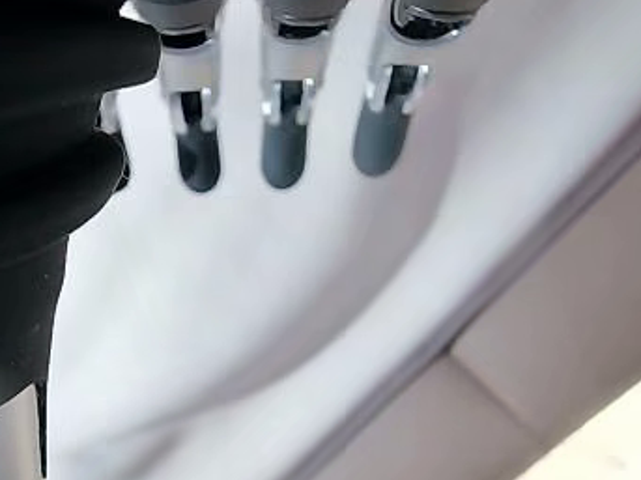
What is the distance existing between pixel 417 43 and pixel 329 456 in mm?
294

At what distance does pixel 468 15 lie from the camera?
0.434 ft

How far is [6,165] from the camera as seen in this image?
49 millimetres

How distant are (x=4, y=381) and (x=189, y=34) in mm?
92

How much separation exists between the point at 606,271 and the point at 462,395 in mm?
98

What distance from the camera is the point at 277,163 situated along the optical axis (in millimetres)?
172

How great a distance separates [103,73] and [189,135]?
0.105 metres

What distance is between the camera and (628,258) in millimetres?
342

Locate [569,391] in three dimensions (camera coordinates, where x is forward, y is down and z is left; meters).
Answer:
(0.353, 0.085, -0.135)

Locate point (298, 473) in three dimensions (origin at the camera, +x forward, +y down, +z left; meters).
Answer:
(0.369, 0.150, 0.012)

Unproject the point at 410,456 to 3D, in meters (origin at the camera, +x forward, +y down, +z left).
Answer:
(0.374, 0.136, -0.057)

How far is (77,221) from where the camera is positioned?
0.058 meters

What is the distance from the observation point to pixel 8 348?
55mm

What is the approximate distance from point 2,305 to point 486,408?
1.142ft

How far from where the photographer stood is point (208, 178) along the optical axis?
173mm

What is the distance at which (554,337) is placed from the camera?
0.354 m

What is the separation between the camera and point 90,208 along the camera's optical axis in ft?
0.197

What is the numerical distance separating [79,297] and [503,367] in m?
0.242
